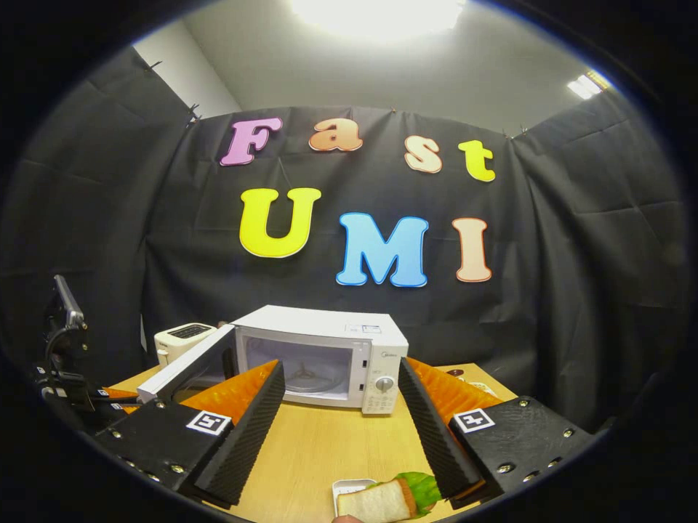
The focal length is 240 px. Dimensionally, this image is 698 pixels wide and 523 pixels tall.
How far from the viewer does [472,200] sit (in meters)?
0.903

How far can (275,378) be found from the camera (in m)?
0.119

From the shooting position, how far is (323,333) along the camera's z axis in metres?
0.477

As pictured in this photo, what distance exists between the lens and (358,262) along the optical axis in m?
0.857

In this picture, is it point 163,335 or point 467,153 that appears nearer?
point 163,335

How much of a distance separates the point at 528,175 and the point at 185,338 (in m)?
1.581

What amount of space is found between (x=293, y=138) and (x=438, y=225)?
774mm

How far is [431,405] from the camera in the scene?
3.36 inches

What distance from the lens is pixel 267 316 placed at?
592 millimetres

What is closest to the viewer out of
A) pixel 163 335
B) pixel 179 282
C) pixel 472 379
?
pixel 163 335

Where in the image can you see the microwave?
(325,349)

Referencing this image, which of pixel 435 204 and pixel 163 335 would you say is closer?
pixel 163 335

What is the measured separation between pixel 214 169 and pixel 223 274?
0.547 meters

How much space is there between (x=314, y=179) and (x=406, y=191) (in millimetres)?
381

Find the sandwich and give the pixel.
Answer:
[383,501]

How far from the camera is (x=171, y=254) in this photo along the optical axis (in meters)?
0.802

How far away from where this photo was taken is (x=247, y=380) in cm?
10.9

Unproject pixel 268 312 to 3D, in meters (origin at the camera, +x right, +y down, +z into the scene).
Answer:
(-0.238, 0.172, 0.644)

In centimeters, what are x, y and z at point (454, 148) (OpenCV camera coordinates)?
(52.3, -63.2, 93.5)
